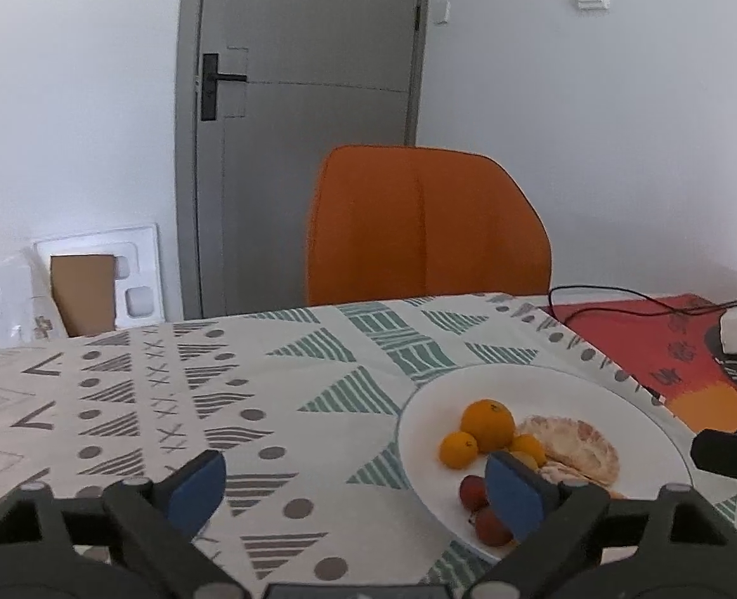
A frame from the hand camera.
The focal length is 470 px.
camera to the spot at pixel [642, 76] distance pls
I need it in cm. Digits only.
82.0
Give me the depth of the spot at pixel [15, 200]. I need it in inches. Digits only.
49.0
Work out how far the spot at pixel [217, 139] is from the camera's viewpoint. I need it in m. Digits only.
1.477
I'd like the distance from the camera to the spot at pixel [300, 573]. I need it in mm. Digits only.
217
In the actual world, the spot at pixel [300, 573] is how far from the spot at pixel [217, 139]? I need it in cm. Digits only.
151.1
